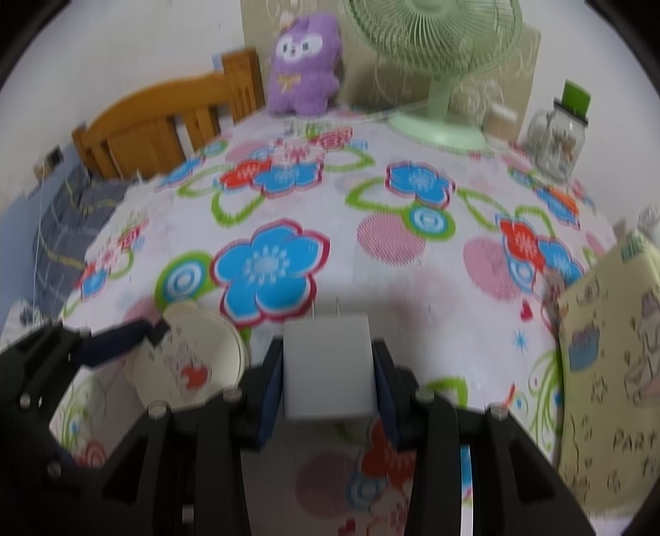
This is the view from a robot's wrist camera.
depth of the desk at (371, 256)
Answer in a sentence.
In camera coordinates, the desk at (371, 256) has a depth of 17.5 cm.
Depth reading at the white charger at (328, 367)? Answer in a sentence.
The distance from the camera to the white charger at (328, 367) is 9.9 cm.
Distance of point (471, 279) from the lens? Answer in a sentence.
Along the camera's viewing axis, point (471, 279) is 16.2 cm out.
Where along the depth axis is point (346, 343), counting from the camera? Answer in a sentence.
By my estimate, point (346, 343) is 10.5 cm from the camera.
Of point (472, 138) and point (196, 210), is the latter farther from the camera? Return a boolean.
False
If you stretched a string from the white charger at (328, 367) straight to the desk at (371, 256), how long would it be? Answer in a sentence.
The distance of the white charger at (328, 367) from the desk at (371, 256) is about 9.8 cm.
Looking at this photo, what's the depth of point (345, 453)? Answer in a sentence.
Looking through the camera, point (345, 453) is about 10.3 cm away.
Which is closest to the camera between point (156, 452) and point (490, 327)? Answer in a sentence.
In the depth comparison of point (156, 452) and point (490, 327), the closer one is point (156, 452).
